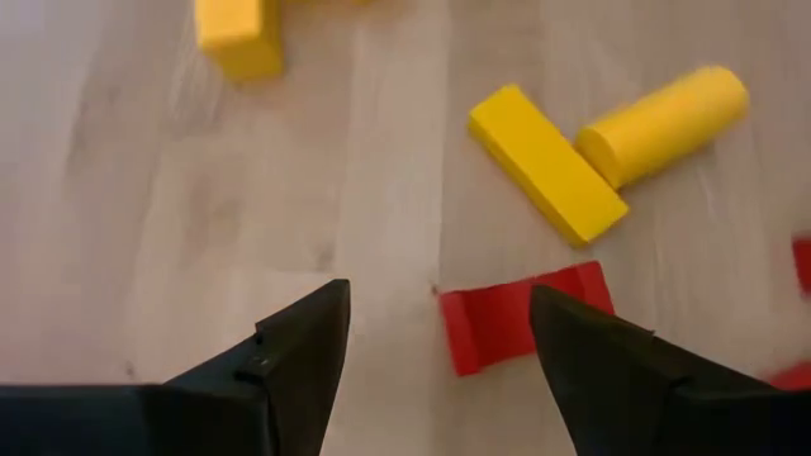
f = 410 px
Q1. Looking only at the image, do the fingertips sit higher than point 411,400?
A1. Yes.

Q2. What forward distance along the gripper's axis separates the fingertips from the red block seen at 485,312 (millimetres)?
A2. 49 mm.

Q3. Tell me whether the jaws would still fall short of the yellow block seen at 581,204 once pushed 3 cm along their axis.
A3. Yes.

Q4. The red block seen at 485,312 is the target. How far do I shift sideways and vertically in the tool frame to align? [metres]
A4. 0.021 m to the right, 0.032 m down.

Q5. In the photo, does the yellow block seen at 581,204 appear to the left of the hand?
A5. No.

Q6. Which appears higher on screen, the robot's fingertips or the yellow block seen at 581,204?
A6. The yellow block seen at 581,204.

